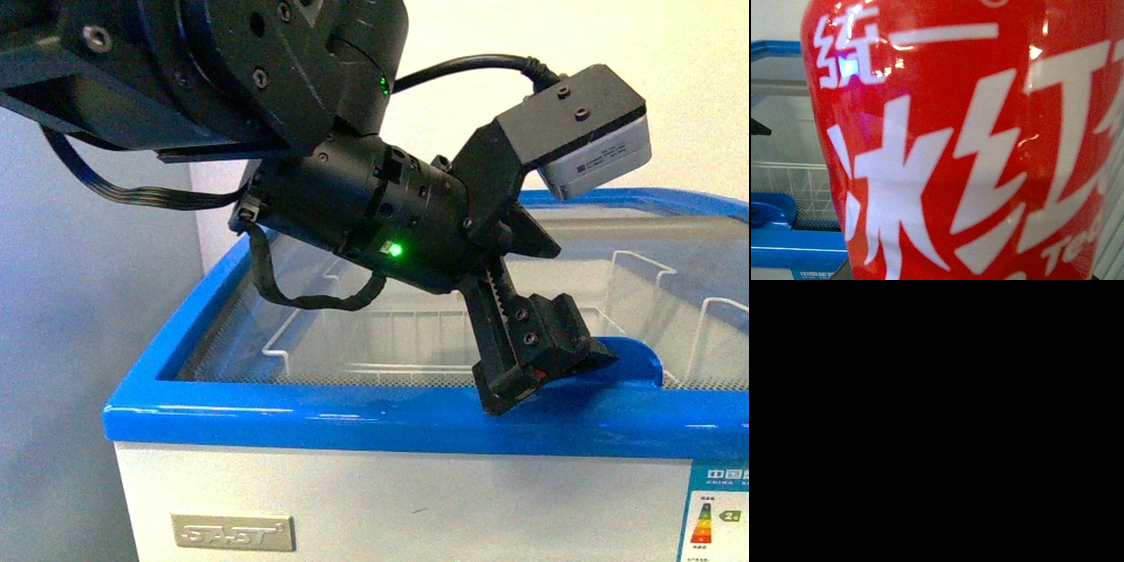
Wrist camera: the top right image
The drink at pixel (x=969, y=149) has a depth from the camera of 6.3 centimeters.
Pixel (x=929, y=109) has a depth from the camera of 6.2 centimeters.
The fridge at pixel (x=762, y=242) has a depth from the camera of 26.9 centimeters.
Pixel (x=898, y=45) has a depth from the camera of 6.1 centimeters.
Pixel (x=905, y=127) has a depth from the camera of 6.4 centimeters.
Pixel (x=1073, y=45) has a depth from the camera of 6.6 centimeters.
